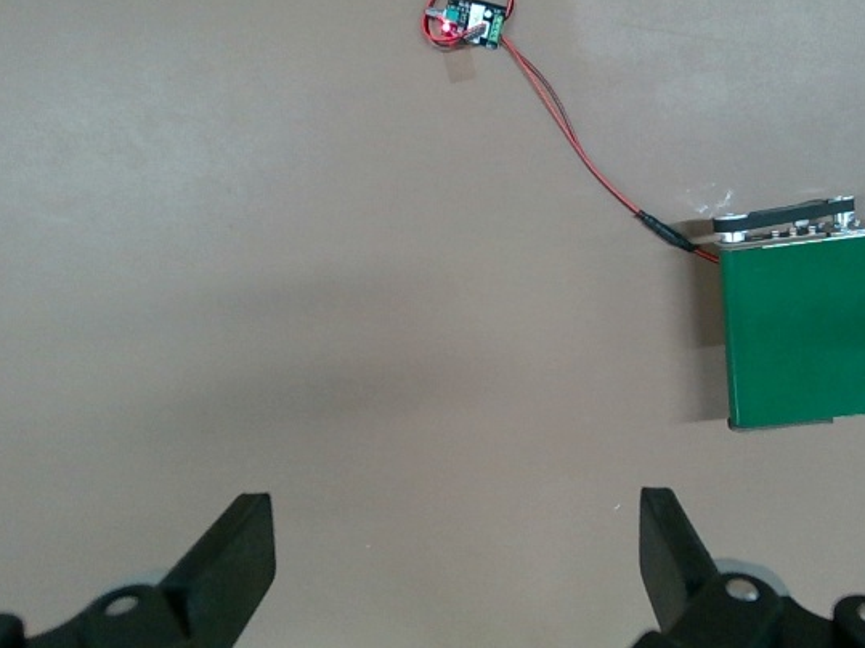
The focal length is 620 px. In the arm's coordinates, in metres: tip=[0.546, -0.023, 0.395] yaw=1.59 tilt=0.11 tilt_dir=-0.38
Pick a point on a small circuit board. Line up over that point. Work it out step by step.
Small circuit board: at (479, 18)
Spot straight below the gripper: (507, 254)
Offset right in the picture ≈ -0.020 m
Offset up in the picture ≈ 0.200 m
Picture right, in the arm's axes = (cos(yaw), sin(yaw)) = (cos(1.59), sin(1.59)) = (-0.019, 1.000)
Picture up, in the arm's axes = (-sin(yaw), cos(yaw)) = (-1.000, -0.019)
Move = offset right × picture right + offset up × picture up = -0.020 × (-0.019, 1.000) + 0.200 × (-1.000, -0.019) = (-0.200, -0.024) m
New position = tip + move = (0.546, -0.023) + (-0.200, -0.024) = (0.346, -0.047) m
Length of the move = √((-0.200)² + (-0.024)²) = 0.201 m
Lined up before moving (within 0.02 m)? 0.201 ≥ 0.02, so no
